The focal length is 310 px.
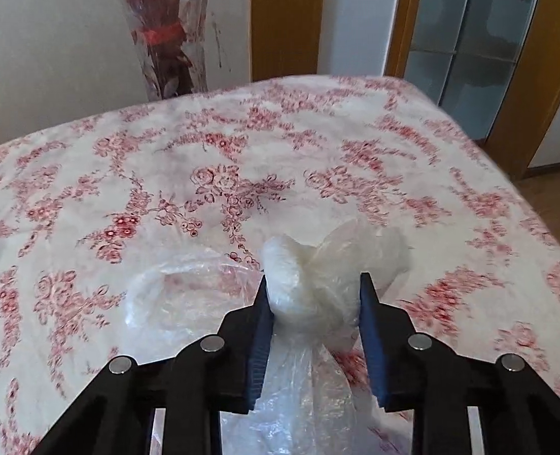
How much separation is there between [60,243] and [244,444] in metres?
0.169

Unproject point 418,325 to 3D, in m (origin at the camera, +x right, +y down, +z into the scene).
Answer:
(0.069, 0.051, 0.143)

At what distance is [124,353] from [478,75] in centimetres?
161.5

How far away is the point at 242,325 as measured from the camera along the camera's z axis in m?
0.094

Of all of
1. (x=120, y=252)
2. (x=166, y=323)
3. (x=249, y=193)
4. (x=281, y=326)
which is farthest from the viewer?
(x=249, y=193)

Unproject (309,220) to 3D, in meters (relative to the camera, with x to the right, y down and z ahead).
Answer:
(0.018, -0.004, 0.190)

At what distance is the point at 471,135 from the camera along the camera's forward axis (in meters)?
1.436

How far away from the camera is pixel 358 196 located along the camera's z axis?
20.3 cm

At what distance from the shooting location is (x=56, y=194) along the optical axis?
20.6 centimetres

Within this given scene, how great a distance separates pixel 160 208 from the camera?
19.6 centimetres

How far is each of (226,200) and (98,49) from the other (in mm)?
649

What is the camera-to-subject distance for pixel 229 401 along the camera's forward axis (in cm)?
6.8

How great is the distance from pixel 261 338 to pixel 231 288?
0.216ft

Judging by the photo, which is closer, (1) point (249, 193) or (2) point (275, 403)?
(2) point (275, 403)

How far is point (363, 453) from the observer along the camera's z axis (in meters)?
0.105

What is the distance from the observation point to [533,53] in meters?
0.939

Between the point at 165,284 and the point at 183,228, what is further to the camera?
the point at 183,228

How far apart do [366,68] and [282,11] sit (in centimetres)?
29.1

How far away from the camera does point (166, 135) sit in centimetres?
25.0

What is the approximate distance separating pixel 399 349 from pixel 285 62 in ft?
2.410

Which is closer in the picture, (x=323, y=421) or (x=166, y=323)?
(x=323, y=421)

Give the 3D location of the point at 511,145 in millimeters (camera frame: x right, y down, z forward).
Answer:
(1226, -425, 1292)

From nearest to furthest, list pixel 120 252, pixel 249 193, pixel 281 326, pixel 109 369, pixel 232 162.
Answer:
pixel 109 369
pixel 281 326
pixel 120 252
pixel 249 193
pixel 232 162
